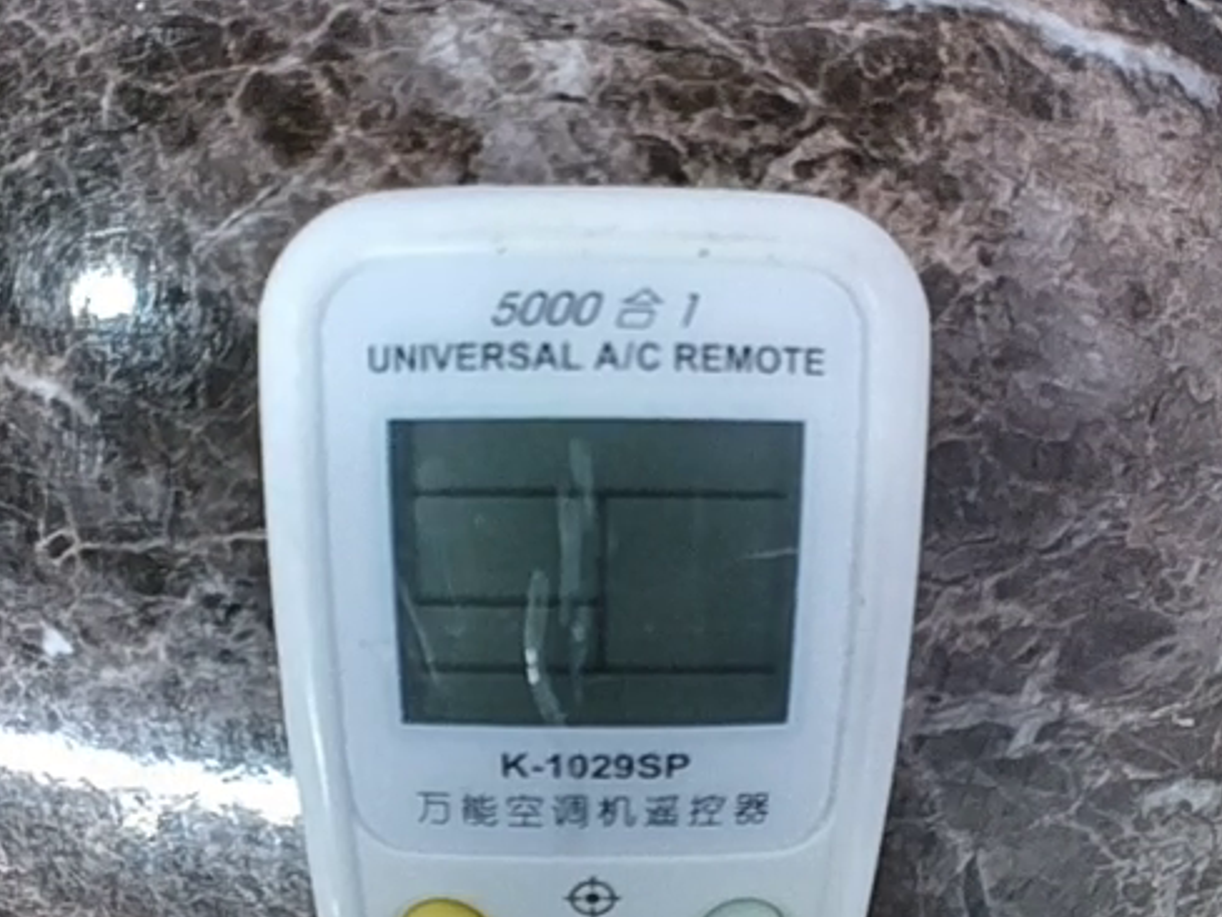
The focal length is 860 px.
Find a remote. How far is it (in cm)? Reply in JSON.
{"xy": [594, 439], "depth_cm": 5.8}
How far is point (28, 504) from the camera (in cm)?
8.1
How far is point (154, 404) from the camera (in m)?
0.08
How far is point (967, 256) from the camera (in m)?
0.08
